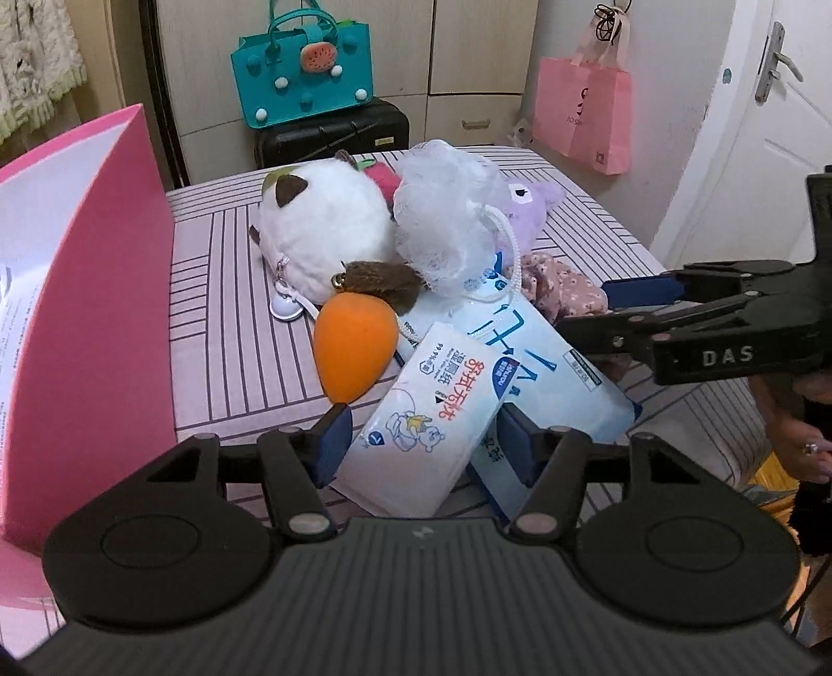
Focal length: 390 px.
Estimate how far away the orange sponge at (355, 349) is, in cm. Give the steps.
True size ≈ 3.6 cm
Edge pixels: (312, 343), (393, 355)
Size in the image = √((393 − 312)² + (355 − 343)²) = 82 px
Depth = focal length × true size / size in the image = 390 × 3.6 / 82 = 17.1 cm
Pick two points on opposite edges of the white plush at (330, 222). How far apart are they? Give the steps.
True size ≈ 6.9 cm
Edge pixels: (267, 261), (381, 192)
Size in the image = √((381 − 267)² + (261 − 192)²) = 133 px
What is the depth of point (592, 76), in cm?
70.7
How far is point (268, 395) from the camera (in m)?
0.17
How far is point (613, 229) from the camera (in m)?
0.30
